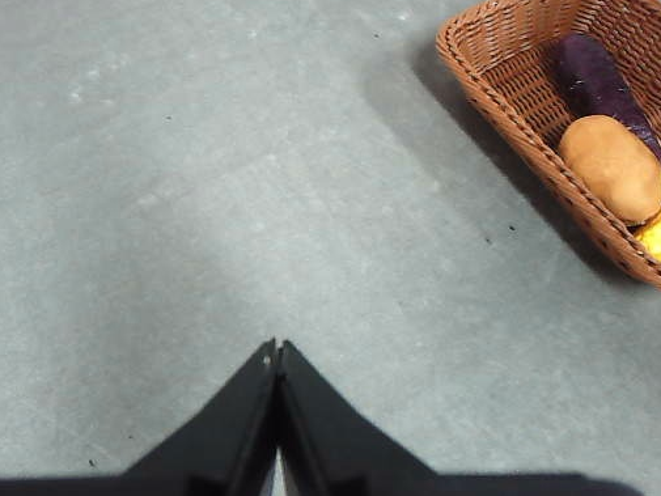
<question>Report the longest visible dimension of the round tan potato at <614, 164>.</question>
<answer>0.094 m</answer>
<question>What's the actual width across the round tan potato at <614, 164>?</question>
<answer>0.057 m</answer>
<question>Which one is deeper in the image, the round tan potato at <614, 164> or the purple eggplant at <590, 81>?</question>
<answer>The purple eggplant</answer>
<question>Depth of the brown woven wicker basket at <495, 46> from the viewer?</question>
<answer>0.553 m</answer>
